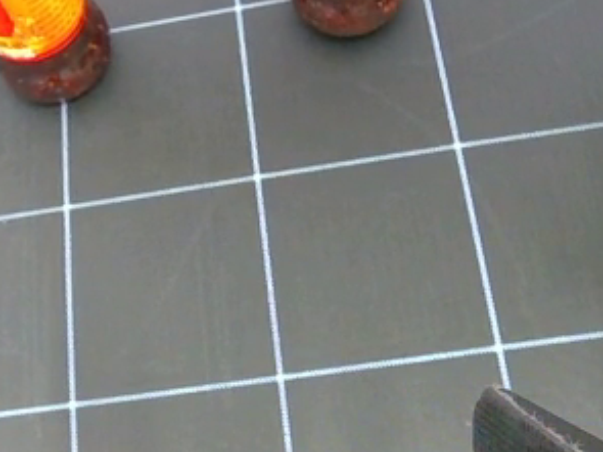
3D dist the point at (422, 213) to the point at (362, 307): 57mm
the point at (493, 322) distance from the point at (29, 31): 264mm
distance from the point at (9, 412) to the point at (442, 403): 211mm
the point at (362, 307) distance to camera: 392mm
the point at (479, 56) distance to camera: 444mm
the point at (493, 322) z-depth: 385mm
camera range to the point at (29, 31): 394mm
